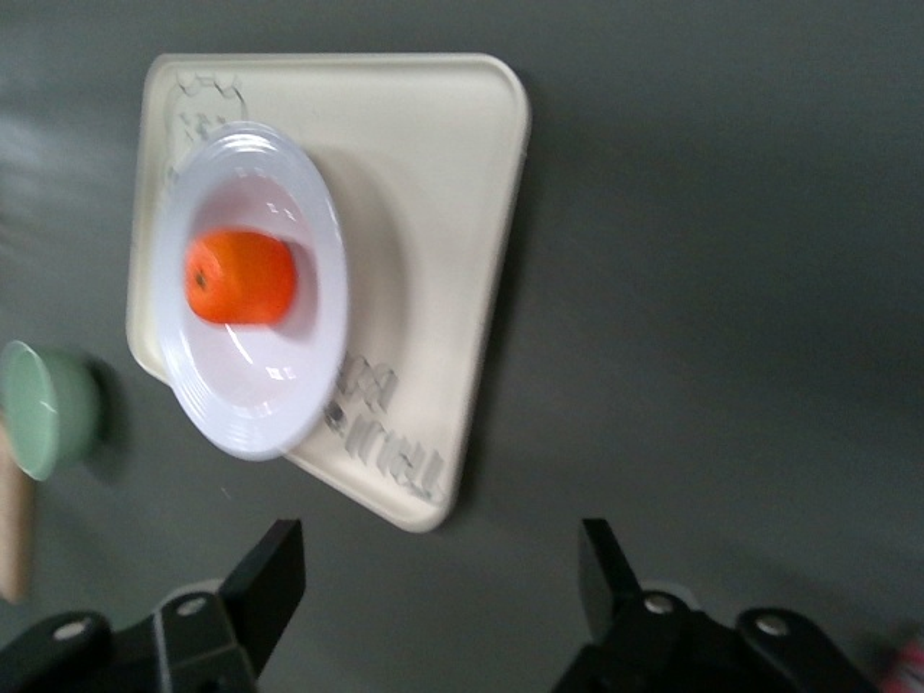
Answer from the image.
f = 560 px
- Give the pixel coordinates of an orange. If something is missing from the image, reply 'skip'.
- (238, 275)
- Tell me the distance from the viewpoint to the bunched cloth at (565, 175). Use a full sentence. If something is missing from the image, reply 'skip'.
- skip
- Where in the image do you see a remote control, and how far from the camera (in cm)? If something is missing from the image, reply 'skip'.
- skip
